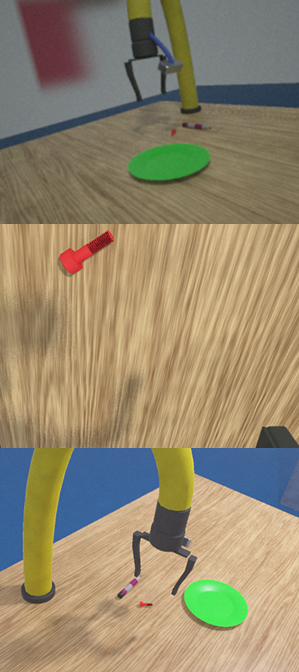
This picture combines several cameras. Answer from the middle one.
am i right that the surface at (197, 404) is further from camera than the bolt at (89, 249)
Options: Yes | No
Yes

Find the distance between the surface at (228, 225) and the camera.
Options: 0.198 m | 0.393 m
0.198 m

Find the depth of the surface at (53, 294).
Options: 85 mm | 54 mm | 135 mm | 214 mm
214 mm

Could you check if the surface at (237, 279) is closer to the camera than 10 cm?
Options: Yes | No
No

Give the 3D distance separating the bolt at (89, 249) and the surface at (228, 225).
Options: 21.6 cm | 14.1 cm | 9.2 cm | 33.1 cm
9.2 cm

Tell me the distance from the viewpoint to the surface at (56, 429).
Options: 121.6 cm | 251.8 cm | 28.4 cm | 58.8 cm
28.4 cm

